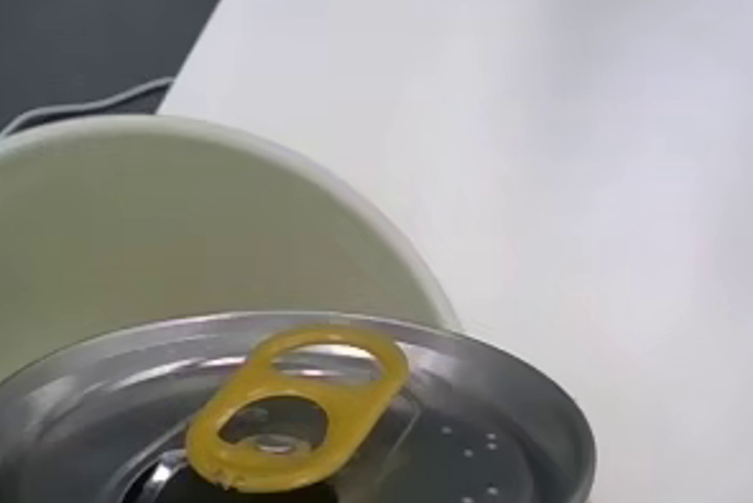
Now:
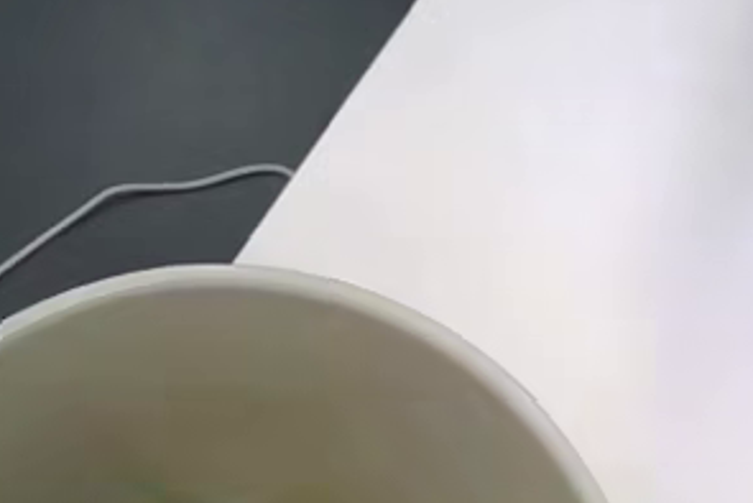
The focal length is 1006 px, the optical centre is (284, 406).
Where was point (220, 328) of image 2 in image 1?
[103, 175]
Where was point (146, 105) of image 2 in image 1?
[50, 29]
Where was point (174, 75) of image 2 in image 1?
out of view
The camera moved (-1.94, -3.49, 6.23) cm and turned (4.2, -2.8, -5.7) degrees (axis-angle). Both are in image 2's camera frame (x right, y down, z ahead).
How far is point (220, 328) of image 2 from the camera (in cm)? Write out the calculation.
In image 1: (103, 175)
Lens distortion: small
With the camera's turn undone = (103, 175) rotated by (-4.2, 2.8, 5.7) degrees = (175, 239)
Shift in y = 239 - 328 = -89 px
Pixels from centre = 239 - 406 = -167 px
Depth = (focal length · move down - pixels from centre · move ahead) / shift = (1006 · (-3.49) - (-167) · 6.23) / (-89) = (-3510.94 - (-1040.41)) / (-89) = -2470.53 / (-89) = 27.8 cm
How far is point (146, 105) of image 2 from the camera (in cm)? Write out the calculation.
In image 1: (50, 29)
Lens distortion: small
With the camera's turn undone = (50, 29) rotated by (-4.2, 2.8, 5.7) degrees = (140, 96)
Shift in y = 96 - 105 = -9 px, too small to triangulate
Estimated depth ≈ 139.5 cm
